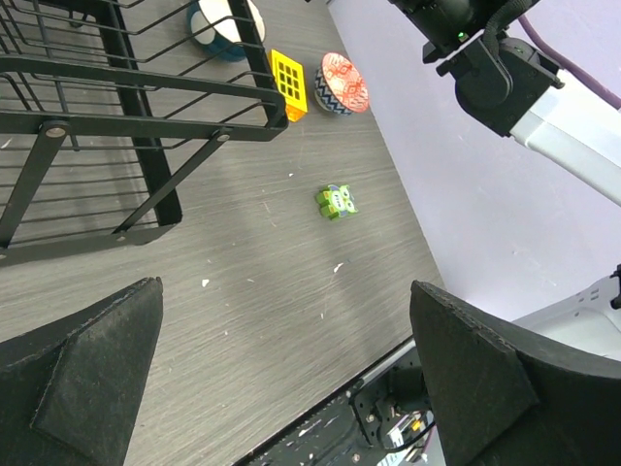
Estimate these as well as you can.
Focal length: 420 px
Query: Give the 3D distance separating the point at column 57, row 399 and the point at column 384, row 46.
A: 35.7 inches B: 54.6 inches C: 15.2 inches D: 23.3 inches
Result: A
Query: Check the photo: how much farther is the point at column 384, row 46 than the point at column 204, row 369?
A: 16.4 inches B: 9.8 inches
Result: A
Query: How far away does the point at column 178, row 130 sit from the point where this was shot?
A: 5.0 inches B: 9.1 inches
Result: B
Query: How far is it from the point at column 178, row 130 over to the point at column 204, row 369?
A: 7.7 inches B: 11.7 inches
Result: B
